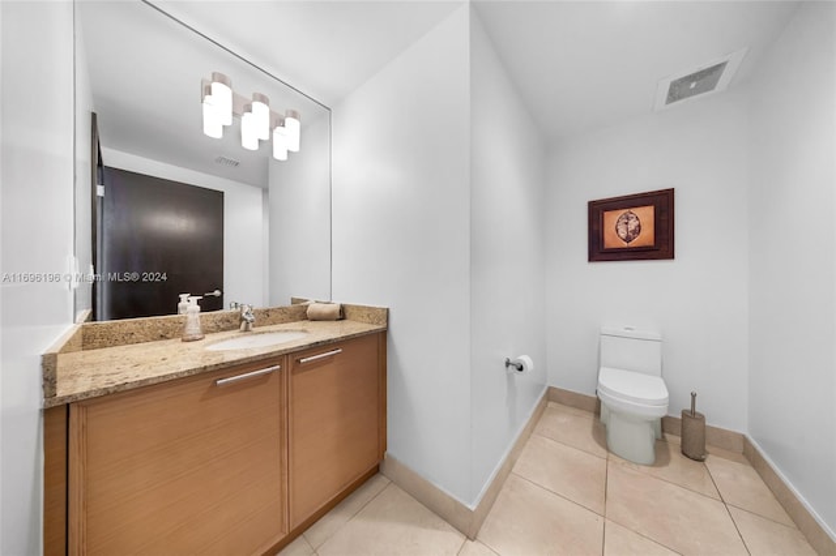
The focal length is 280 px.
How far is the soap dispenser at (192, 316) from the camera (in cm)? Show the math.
Edges: (198, 297), (192, 341)
True size ≈ 20.4 cm
Size in pixels = √((198 − 192)² + (341 − 297)²) = 44 px
Distance from the camera = focal length × true size / size in pixels = 280 × 20.4 / 44 = 129.8 cm
